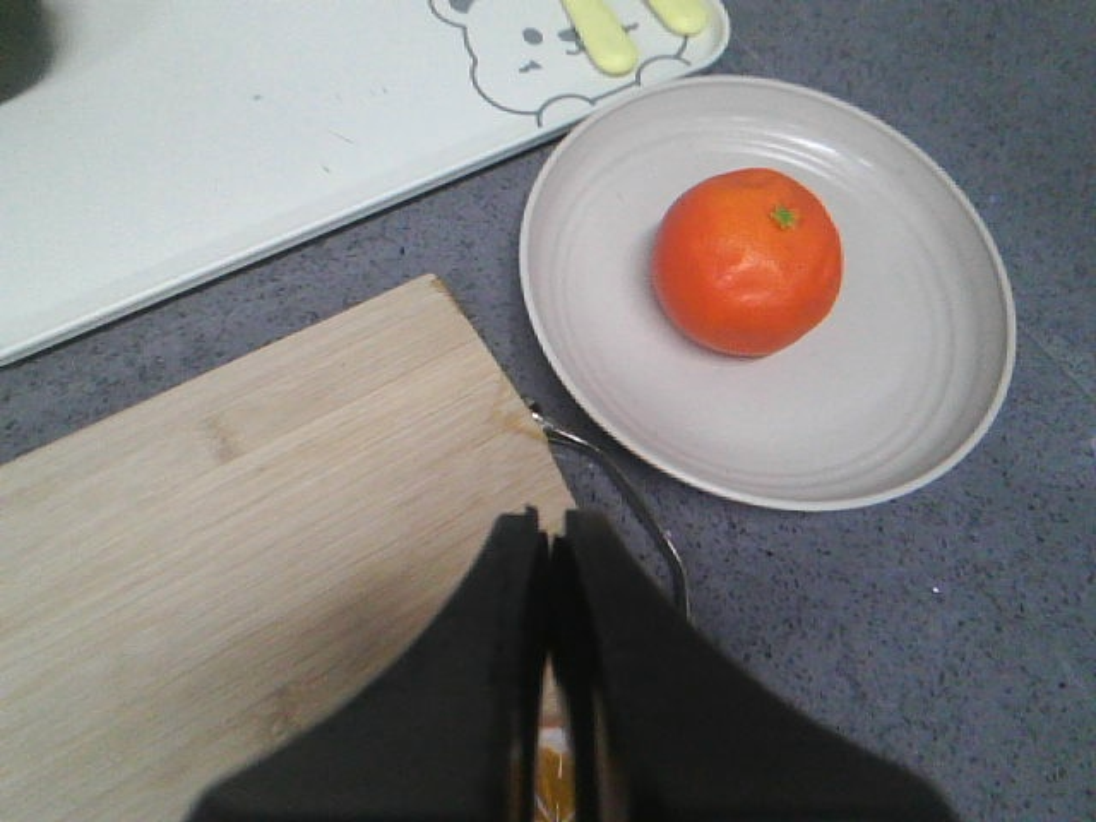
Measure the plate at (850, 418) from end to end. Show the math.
Physical size: about 19.6 cm
Edges: (543, 168), (992, 418)
Size in the image = sqrt((992 - 543)^2 + (418 - 168)^2) = 514 px
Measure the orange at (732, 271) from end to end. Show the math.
Physical size: about 6.8 cm
Edges: (669, 314), (824, 210)
Size in the image = sqrt((824 - 669)^2 + (314 - 210)^2) = 187 px
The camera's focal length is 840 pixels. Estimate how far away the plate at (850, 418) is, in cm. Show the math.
Depth = focal length * physical size / size in the image = 840 * 19.6 / 514 = 32.0 cm
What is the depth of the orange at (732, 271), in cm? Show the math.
Depth = focal length * physical size / size in the image = 840 * 6.8 / 187 = 30.5 cm
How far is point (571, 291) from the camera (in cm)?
34.5
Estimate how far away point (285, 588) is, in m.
0.269
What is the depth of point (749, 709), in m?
0.071
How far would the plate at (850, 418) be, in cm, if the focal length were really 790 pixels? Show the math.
Depth = focal length * physical size / size in the image = 790 * 19.6 / 514 = 30.1 cm
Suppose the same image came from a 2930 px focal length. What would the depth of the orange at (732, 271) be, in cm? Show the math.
Depth = focal length * physical size / size in the image = 2930 * 6.8 / 187 = 106.5 cm
